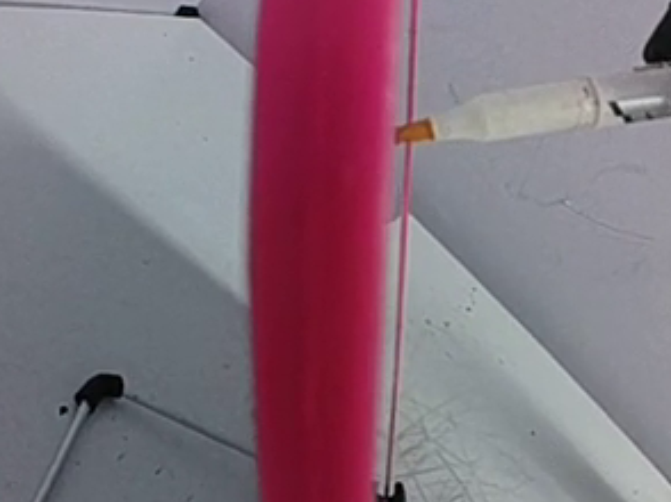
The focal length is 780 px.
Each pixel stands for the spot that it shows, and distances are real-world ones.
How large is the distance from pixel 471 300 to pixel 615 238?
157 millimetres

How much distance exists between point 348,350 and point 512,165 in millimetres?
730

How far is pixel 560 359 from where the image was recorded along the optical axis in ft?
2.477

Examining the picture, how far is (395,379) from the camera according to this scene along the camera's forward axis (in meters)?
0.517

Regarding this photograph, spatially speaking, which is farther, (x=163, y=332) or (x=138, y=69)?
(x=138, y=69)

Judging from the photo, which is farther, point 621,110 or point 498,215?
point 498,215

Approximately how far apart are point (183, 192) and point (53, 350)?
0.203 meters

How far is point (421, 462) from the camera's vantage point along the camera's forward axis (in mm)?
465

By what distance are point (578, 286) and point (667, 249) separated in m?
0.095

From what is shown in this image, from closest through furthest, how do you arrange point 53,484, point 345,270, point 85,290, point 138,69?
point 345,270, point 53,484, point 85,290, point 138,69

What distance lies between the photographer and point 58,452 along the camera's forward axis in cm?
30.0

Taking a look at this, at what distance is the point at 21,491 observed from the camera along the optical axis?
274 mm

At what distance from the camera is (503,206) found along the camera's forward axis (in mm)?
754

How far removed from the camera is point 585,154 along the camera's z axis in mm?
717

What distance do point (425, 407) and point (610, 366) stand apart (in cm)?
30.7

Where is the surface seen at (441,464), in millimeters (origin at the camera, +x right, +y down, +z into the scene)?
(68, 134, 476)

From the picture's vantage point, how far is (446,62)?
2.485 ft

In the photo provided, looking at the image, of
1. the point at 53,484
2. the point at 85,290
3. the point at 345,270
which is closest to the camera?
the point at 345,270

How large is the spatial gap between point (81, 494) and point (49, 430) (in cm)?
3.3

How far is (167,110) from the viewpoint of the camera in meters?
0.606

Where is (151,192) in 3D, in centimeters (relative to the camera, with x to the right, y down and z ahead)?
(-12.0, -3.9, 49.9)

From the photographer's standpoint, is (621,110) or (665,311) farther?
(665,311)

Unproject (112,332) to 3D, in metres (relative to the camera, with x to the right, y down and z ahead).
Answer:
(-0.112, 0.039, 0.377)
